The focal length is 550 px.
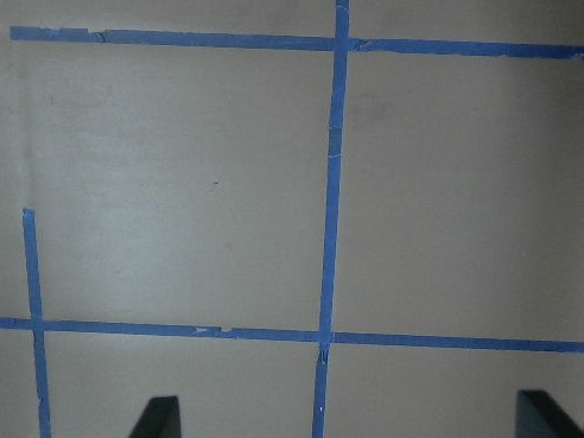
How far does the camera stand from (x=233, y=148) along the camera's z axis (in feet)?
1.415

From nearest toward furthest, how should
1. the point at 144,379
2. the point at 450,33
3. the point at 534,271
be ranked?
the point at 450,33, the point at 534,271, the point at 144,379

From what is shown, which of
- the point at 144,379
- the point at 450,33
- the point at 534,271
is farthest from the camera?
the point at 144,379

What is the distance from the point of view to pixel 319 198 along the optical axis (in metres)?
0.439

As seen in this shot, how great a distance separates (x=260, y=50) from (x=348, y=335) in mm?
243

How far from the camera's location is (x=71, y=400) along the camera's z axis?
0.497 m

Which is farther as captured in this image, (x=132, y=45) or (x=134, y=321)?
(x=134, y=321)

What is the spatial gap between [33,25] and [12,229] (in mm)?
163

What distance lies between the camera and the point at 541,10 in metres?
0.395

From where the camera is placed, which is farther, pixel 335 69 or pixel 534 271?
pixel 534 271

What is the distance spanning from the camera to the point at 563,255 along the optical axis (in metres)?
0.443

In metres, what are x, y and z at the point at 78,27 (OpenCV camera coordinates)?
(-0.159, -0.143, 0.413)

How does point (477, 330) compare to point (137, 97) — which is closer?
point (137, 97)

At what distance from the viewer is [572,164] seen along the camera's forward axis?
0.424m

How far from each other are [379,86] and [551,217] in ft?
0.569

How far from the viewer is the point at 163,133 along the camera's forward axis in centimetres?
43.0

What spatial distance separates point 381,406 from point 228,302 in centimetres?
16.3

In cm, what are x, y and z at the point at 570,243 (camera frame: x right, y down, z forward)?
(22.4, 2.0, 44.0)

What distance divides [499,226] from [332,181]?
138 mm

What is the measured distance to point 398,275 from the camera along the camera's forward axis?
1.487 ft

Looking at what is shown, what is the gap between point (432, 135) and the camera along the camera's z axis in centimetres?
42.2

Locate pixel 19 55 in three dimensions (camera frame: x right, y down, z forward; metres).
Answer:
(-0.207, -0.124, 0.420)

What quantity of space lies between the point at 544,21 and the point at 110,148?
13.42 inches
